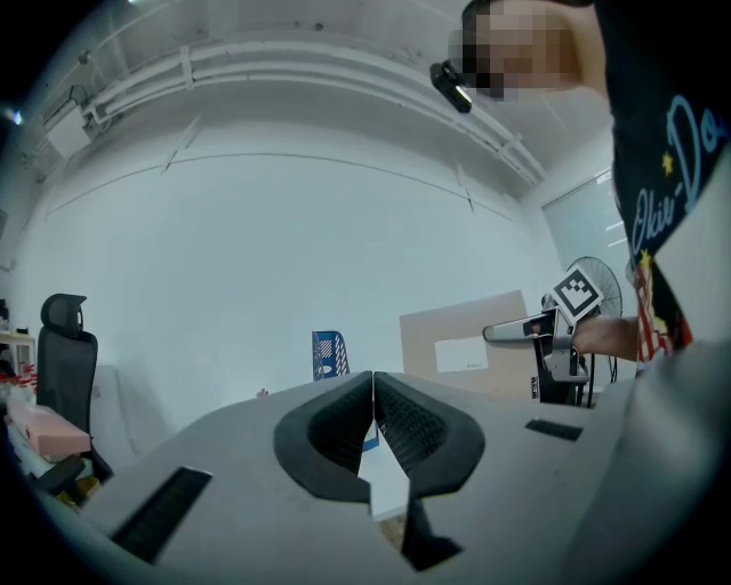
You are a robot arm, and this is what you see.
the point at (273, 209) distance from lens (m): 0.804
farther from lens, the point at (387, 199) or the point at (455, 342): point at (387, 199)
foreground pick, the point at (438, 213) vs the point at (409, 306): point at (409, 306)
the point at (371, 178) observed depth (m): 1.047
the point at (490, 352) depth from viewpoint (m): 0.240
